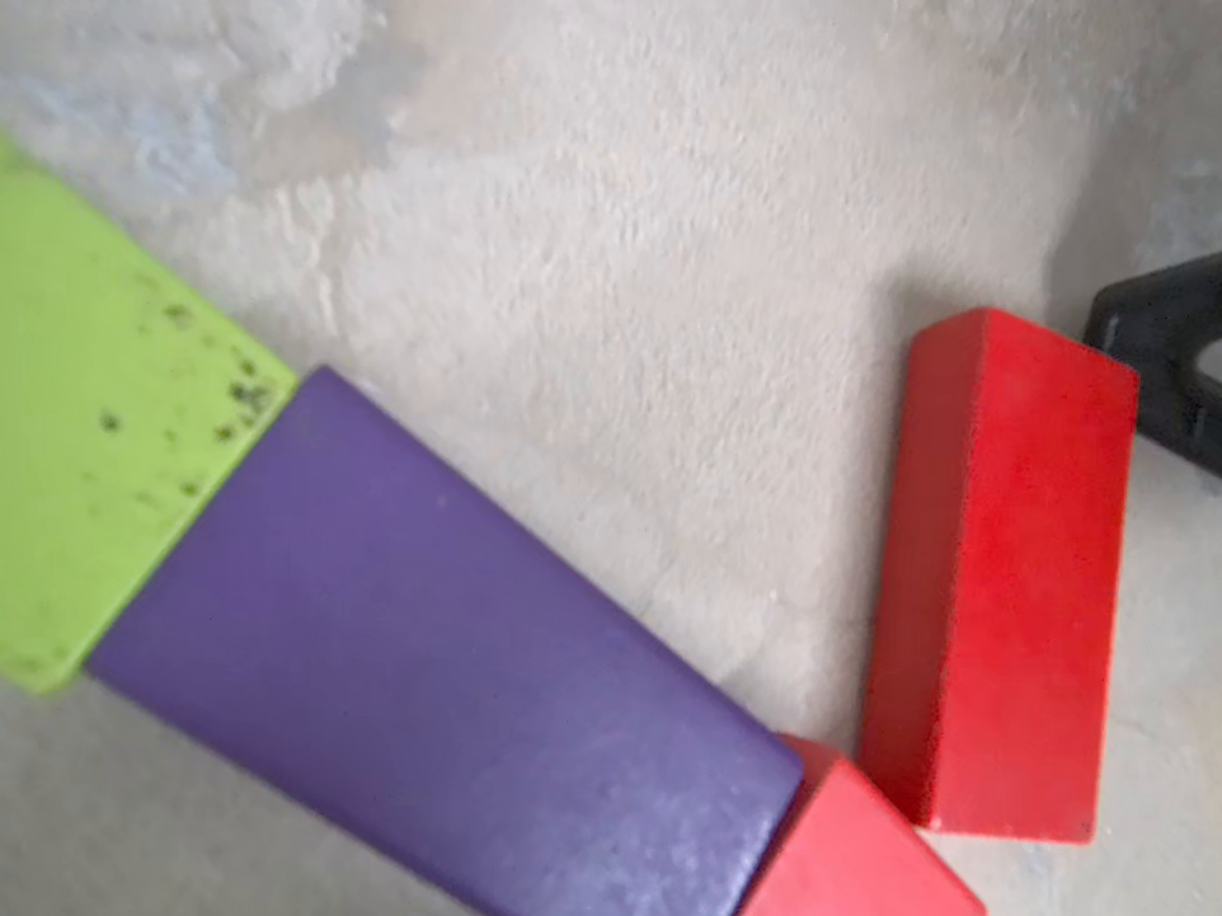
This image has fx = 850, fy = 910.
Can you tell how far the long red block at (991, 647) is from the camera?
The distance from the camera to the long red block at (991, 647) is 4 inches.

